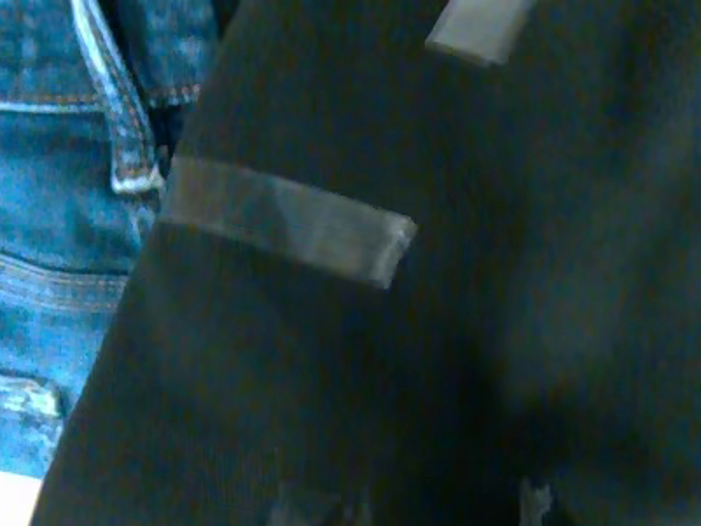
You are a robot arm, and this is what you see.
To bring the black garment at pixel (589, 166) to the jeans at pixel (30, 93), should the robot move it toward the left or the right side of the image?
Left

Does a forward translation of 6 cm carry the gripper's fingertips past the point level with the jeans at pixel (30, 93)? Yes or no?
No

Which vertical image direction should the gripper follow to keep its distance from the jeans at pixel (30, 93)?
Down

